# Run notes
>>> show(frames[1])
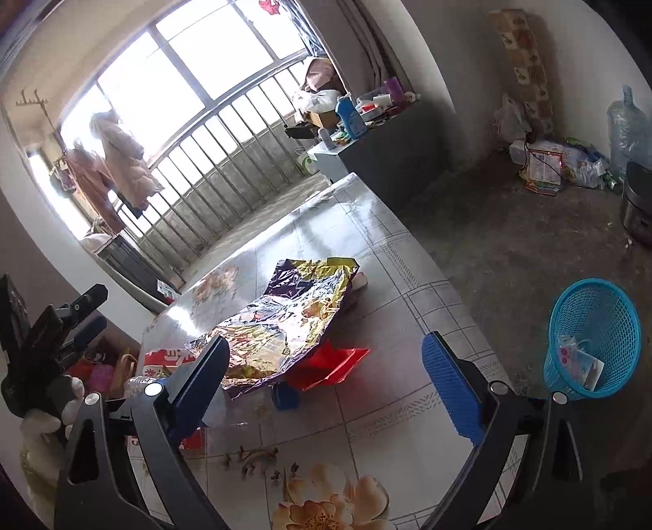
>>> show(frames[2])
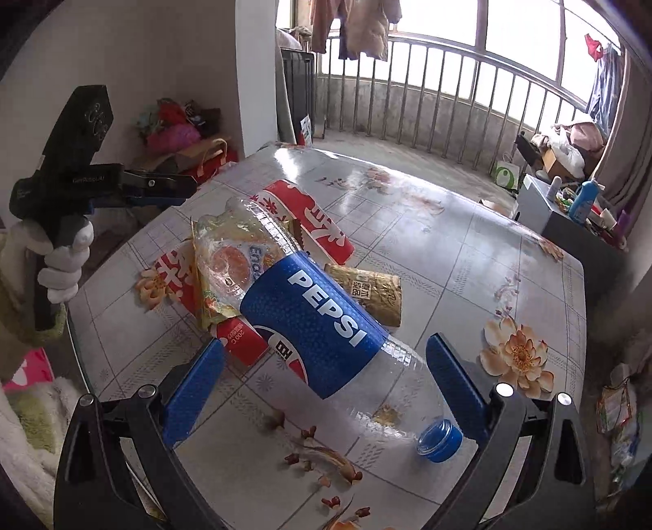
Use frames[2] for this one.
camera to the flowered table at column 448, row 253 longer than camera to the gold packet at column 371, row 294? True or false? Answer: True
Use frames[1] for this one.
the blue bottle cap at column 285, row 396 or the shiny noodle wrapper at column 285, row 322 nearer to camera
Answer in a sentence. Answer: Between the blue bottle cap at column 285, row 396 and the shiny noodle wrapper at column 285, row 322, the lens is nearest to the blue bottle cap.
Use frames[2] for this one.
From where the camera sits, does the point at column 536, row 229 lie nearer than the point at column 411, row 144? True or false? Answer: True
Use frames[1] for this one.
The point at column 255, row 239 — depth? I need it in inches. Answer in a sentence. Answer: The scene depth at the point at column 255, row 239 is 22.0 inches.
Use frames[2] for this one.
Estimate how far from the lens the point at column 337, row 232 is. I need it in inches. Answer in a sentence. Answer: The estimated depth of the point at column 337, row 232 from the camera is 10.6 inches.
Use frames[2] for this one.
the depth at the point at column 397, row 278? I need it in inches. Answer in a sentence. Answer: Seen from the camera, the point at column 397, row 278 lies at a depth of 9.0 inches.
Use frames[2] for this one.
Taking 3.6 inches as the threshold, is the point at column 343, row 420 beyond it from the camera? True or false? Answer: True
